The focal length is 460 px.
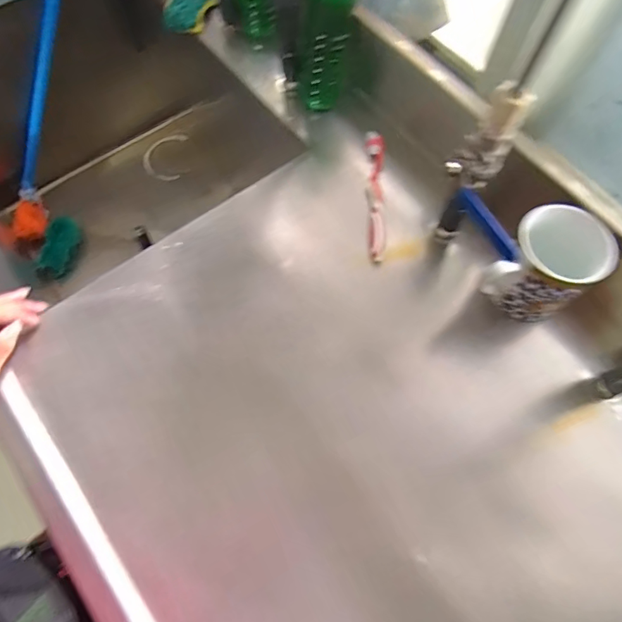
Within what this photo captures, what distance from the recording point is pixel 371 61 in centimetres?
60.5

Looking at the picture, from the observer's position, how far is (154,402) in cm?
48.0

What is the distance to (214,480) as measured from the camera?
0.454 m

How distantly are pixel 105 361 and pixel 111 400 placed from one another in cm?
4.2

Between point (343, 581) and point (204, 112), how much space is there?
0.972m

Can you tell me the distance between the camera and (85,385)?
0.480 m

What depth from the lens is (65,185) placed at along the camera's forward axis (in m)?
0.961

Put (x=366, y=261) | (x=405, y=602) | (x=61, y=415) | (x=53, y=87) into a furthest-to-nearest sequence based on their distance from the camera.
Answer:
(x=53, y=87)
(x=366, y=261)
(x=61, y=415)
(x=405, y=602)

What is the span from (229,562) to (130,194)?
79.6 centimetres

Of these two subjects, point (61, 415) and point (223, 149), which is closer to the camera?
point (61, 415)

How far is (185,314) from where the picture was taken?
1.675 feet

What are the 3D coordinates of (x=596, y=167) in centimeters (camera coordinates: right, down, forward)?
(32.8, -16.5, 52.7)

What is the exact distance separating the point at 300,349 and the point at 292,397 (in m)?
0.055

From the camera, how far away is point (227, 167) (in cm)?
99.6

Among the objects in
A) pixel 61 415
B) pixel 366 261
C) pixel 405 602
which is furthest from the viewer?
pixel 366 261

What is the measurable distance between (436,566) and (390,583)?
4.8 cm

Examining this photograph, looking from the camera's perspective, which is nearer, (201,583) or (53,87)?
(201,583)

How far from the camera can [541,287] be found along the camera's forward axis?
450 millimetres

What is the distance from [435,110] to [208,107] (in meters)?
0.583

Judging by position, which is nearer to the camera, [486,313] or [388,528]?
[388,528]

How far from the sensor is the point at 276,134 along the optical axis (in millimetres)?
984

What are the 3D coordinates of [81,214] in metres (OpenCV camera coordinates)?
(-0.472, -0.199, 0.948)

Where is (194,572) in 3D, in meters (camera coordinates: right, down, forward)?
(-0.108, 0.243, 0.424)
